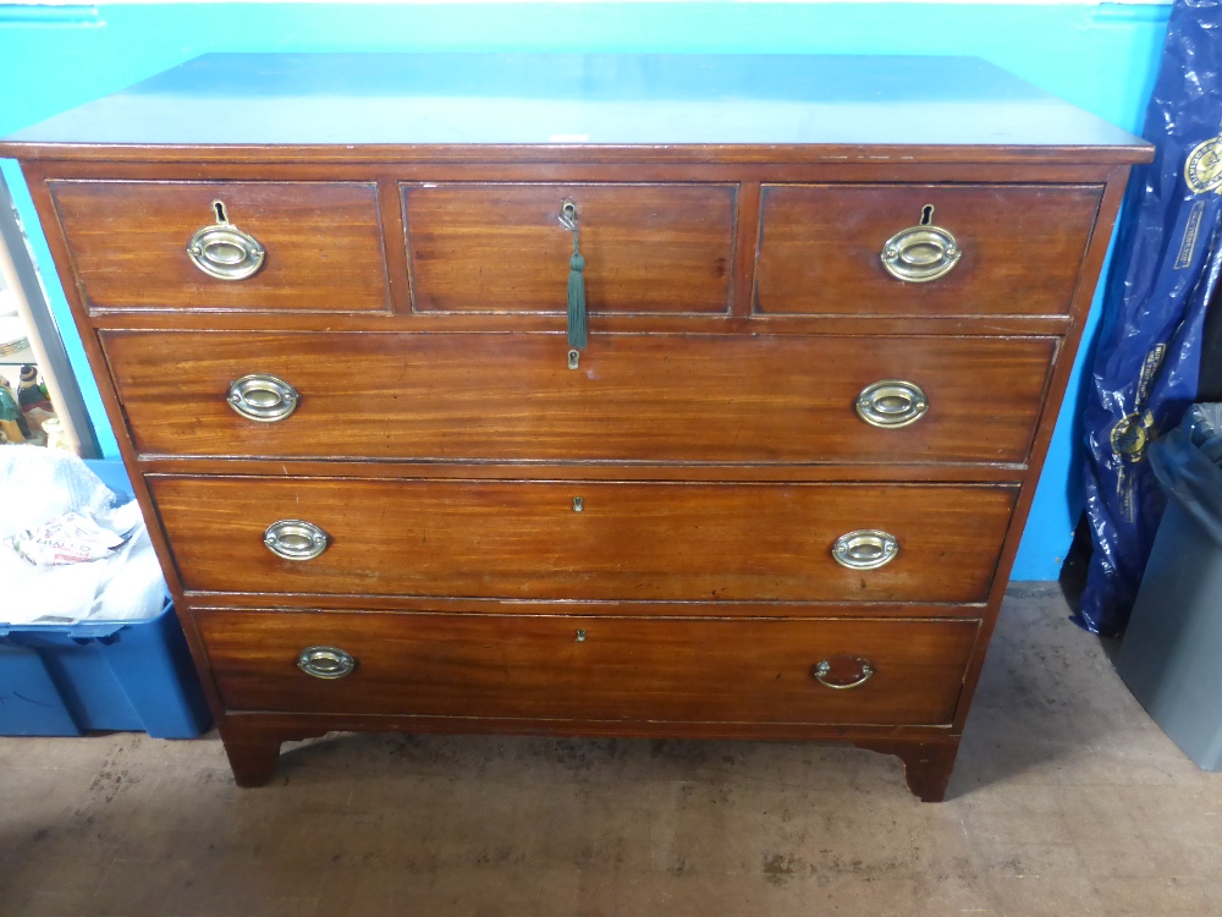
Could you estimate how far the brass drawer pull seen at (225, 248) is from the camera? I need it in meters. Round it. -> 1.29 meters
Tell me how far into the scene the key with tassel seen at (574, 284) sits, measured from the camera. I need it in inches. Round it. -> 50 inches
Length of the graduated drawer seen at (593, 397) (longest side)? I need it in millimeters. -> 1022 millimeters
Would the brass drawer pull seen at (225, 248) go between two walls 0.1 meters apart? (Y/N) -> Y
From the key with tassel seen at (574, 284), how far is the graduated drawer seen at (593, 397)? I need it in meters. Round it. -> 0.15 meters
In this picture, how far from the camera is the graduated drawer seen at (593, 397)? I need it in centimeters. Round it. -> 138 centimeters
